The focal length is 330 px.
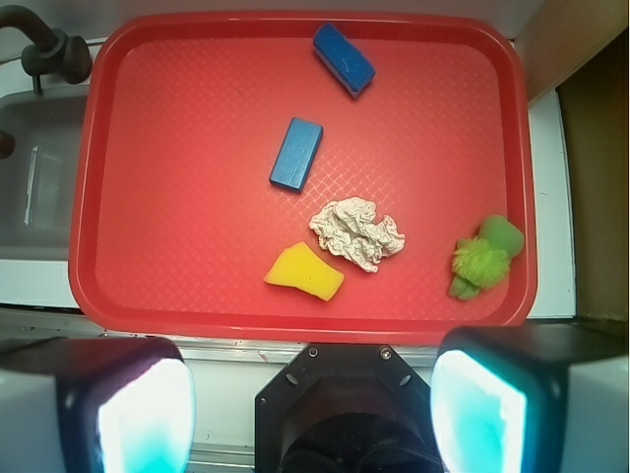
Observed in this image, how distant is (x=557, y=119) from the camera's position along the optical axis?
29.8cm

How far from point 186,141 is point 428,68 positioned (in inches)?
9.44

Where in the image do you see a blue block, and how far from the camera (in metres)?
[296, 152], 0.282 metres

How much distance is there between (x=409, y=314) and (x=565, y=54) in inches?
9.93

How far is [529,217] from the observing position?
0.890 feet

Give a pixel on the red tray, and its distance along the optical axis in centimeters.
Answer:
(198,247), 29.0 centimeters

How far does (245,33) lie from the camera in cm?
30.6

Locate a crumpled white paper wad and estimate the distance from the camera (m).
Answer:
[357,231], 0.258 m

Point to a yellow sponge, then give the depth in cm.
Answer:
(304,273), 25.7 cm

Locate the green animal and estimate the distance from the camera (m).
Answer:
[481,257], 0.254 m

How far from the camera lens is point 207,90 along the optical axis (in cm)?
30.4

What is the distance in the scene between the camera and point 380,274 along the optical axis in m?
0.28

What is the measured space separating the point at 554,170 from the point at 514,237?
10.2 cm

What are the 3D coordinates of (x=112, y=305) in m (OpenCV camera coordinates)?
(-0.167, 0.058, 0.283)

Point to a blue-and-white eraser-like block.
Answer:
[343,59]

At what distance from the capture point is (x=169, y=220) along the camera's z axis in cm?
29.3

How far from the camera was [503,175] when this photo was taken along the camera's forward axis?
0.29 m

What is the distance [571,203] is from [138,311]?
41.3 cm

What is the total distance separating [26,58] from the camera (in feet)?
0.91

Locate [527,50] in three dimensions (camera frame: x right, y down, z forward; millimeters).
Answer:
(219, -183, 287)
